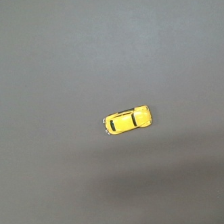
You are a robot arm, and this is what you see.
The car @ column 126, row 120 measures 4 centimeters across.
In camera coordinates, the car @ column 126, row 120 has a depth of 58 centimeters.
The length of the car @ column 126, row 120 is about 11 centimeters.
